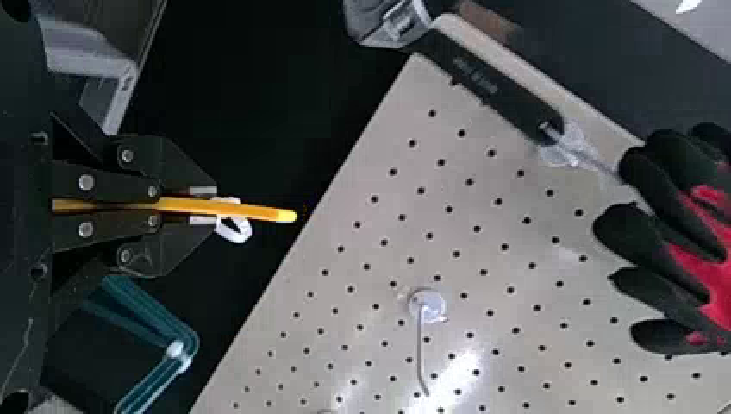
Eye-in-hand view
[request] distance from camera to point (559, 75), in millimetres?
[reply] 305 millimetres
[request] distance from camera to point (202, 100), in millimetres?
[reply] 361 millimetres
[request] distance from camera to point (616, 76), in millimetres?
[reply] 300 millimetres
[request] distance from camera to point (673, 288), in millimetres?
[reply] 192 millimetres
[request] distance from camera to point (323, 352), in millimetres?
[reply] 375 millimetres
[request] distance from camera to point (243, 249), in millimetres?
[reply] 403 millimetres
